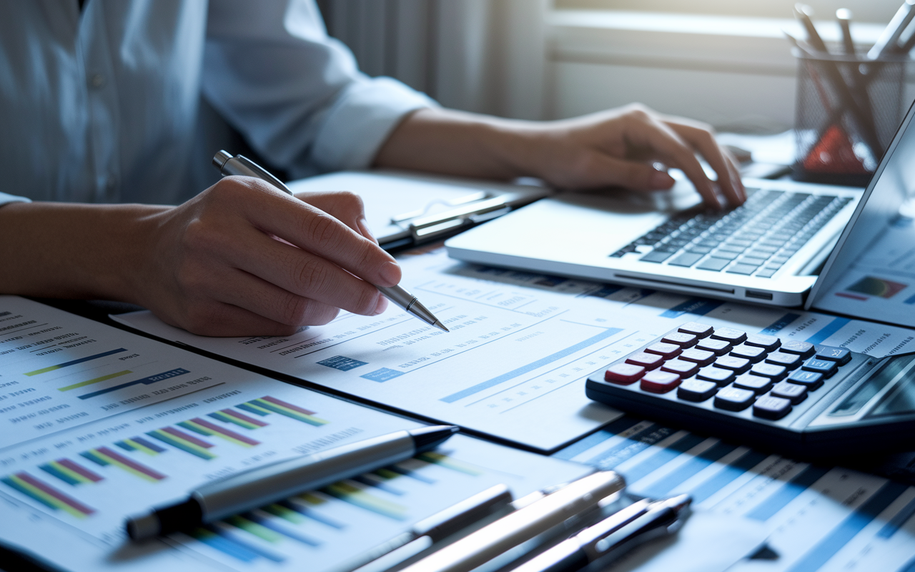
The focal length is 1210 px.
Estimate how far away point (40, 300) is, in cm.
67.5
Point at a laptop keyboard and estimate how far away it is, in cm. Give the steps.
Pixel: (738, 234)
Opposite edges: (610, 254), (850, 199)
Size in the image = sqrt((850 - 610)^2 + (254 - 199)^2) = 246 px
Actual size ≈ 15.0 cm
Depth = focal length * actual size / size in the image = 1210 * 15.0 / 246 = 73.8 cm
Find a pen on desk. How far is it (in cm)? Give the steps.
Pixel: (286, 480)
Opposite edges: (126, 527), (456, 428)
Size in the image = sqrt((456 - 126)^2 + (527 - 428)^2) = 345 px
Actual size ≈ 13.9 cm
Depth = focal length * actual size / size in the image = 1210 * 13.9 / 345 = 48.8 cm
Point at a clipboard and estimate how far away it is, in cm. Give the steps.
Pixel: (424, 201)
Opposite edges: (287, 185), (549, 194)
Size in the image = sqrt((549 - 287)^2 + (194 - 185)^2) = 262 px
Actual size ≈ 17.8 cm
Depth = focal length * actual size / size in the image = 1210 * 17.8 / 262 = 82.2 cm
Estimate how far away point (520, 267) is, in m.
0.713
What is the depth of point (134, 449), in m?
0.521
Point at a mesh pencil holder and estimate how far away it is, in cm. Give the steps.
Pixel: (846, 116)
Opposite edges: (823, 182), (863, 59)
Size in the image = sqrt((863 - 823)^2 + (182 - 59)^2) = 129 px
Actual size ≈ 9.7 cm
Depth = focal length * actual size / size in the image = 1210 * 9.7 / 129 = 91.0 cm
